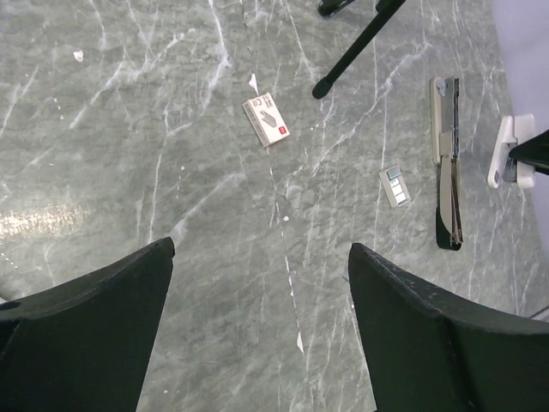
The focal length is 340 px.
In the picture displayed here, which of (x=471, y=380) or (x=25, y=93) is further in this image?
(x=25, y=93)

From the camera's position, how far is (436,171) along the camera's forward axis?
0.535m

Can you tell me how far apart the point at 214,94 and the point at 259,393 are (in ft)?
1.047

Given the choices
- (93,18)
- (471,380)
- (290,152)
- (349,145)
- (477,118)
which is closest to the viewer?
(471,380)

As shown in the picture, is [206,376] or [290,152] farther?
[290,152]

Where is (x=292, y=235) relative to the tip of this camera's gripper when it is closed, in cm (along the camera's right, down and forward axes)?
(2.7, 1.4, 23.9)

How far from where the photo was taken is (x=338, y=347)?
400mm

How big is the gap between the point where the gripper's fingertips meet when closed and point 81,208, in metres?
0.213

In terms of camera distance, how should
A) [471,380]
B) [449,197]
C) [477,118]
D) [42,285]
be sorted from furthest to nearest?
[477,118] → [449,197] → [42,285] → [471,380]

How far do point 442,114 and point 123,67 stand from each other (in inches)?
18.86

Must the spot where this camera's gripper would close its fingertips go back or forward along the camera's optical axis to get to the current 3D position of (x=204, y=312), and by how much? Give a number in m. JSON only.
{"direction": "forward", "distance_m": 0.179}

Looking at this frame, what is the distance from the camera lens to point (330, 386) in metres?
0.388

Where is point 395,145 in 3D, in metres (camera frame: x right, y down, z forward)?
(0.181, -0.093, 0.495)

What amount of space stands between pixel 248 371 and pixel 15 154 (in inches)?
11.37

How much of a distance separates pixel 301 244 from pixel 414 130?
0.917 ft

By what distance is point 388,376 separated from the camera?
0.317 ft

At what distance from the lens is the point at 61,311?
0.237 ft

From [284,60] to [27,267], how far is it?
0.346 m

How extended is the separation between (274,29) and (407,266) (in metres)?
0.362

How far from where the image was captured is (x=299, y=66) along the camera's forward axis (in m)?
0.426

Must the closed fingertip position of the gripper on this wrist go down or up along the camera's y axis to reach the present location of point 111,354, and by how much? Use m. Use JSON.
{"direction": "down", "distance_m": 0.024}

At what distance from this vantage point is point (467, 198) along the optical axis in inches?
22.37

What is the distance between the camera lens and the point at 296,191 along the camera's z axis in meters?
0.399

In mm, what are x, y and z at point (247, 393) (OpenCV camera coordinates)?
(-26, 188, 339)

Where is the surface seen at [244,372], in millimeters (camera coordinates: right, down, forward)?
(-30, 168, 340)

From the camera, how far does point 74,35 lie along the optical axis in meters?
0.303
